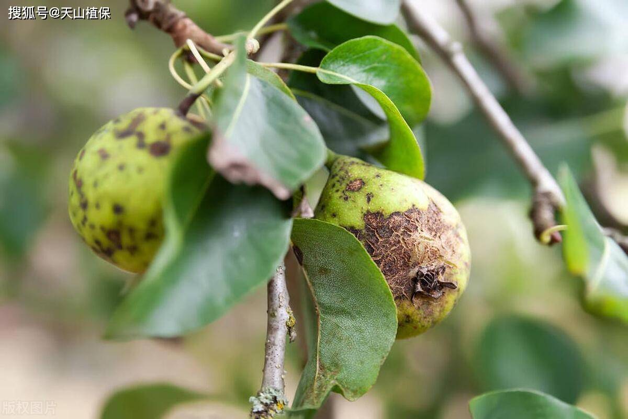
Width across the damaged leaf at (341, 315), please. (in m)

0.02m

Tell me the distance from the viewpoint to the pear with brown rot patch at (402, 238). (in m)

0.27m

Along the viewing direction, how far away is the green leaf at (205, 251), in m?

0.22m

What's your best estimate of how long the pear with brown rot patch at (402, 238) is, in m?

0.05m

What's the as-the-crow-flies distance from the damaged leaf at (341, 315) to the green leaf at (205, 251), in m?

0.06m

